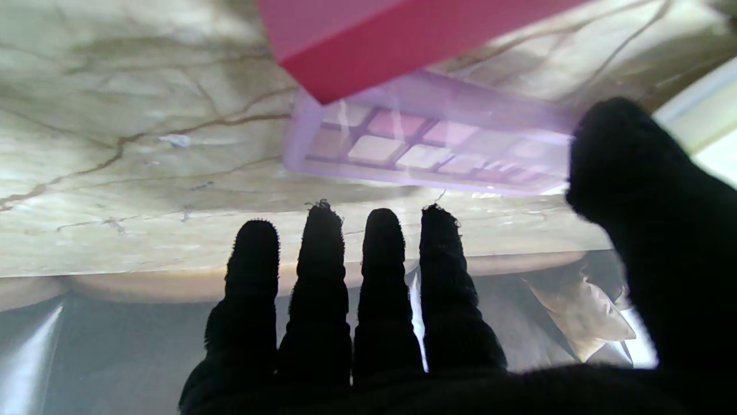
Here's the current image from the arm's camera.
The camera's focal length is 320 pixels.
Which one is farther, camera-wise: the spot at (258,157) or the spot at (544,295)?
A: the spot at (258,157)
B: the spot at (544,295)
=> B: the spot at (544,295)
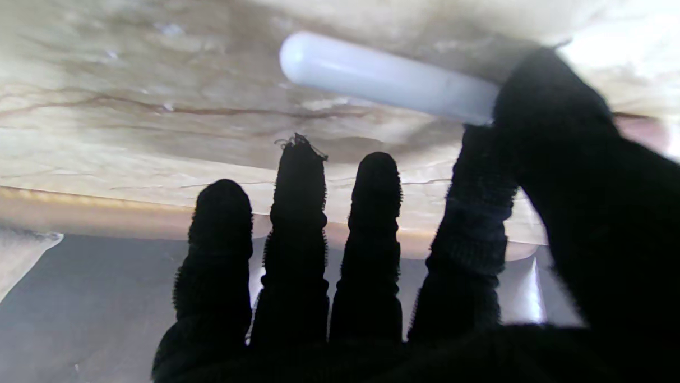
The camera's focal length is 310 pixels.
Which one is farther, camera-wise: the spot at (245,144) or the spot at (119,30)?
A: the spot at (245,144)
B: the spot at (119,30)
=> A: the spot at (245,144)
